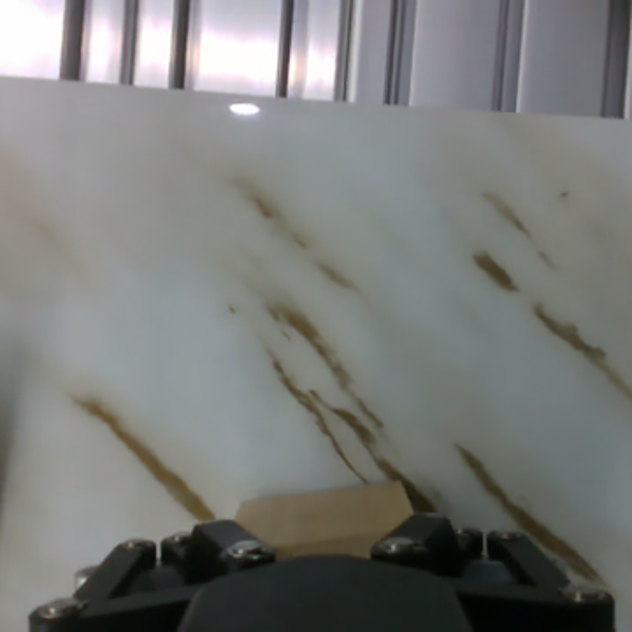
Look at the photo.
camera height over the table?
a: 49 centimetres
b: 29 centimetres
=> b
